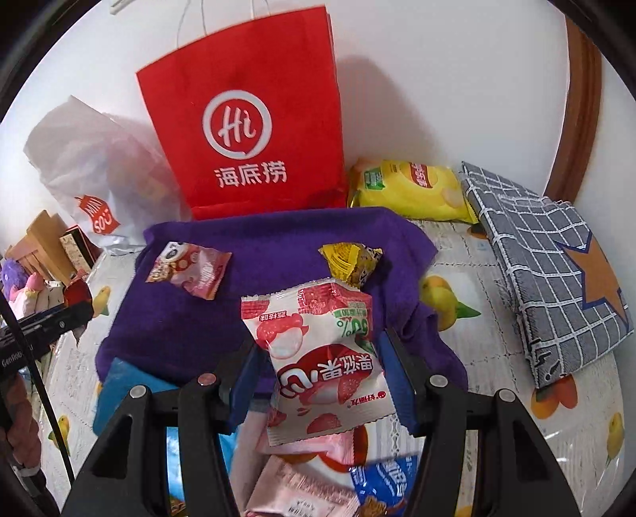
How far off is the spot at pixel (444, 121) from whoever took this picture (inches)?
Answer:
I'd say 12.0 in.
From where this photo was taken, how far away is the spot at pixel (452, 242) (inches)?
Answer:
Its depth is about 11.2 in.
Relative to the camera, is the spot at pixel (412, 121) nearer than the spot at pixel (192, 291)?
Answer:
Nope
please estimate depth for the spot at pixel (446, 200)
In inches, please.
Answer:
I'd say 11.8 in.
distance from camera to the spot at pixel (361, 148) (inches)?
Answer:
Depth: 14.1 in.
Give the 3D distance separating the spot at pixel (444, 121) and the spot at pixel (446, 200). In inches, please.
Answer:
Roughly 5.7 in in a straight line.
Distance of the spot at pixel (314, 442) relative to the spot at pixel (361, 148) (inches)?
Answer:
Roughly 15.4 in in a straight line.
